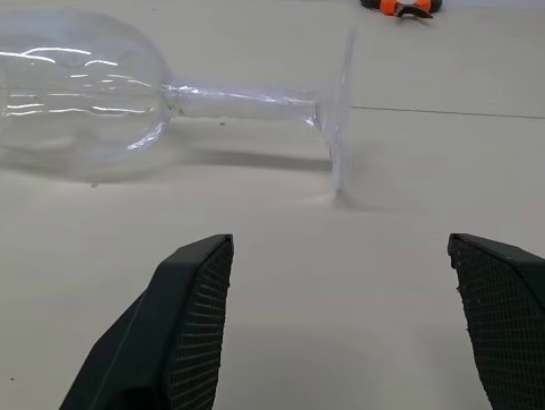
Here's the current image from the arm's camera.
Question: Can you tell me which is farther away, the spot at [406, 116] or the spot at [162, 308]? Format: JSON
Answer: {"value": "spot at [406, 116]"}

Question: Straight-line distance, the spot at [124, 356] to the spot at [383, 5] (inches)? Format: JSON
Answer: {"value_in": 21.1}

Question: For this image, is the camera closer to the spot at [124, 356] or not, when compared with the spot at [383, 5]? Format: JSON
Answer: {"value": true}

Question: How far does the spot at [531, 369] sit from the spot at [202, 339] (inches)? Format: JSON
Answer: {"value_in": 2.0}

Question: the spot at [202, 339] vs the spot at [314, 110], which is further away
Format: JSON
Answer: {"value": "spot at [314, 110]"}

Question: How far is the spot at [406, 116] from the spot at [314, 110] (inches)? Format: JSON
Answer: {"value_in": 2.8}

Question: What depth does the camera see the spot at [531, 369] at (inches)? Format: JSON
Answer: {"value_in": 2.6}

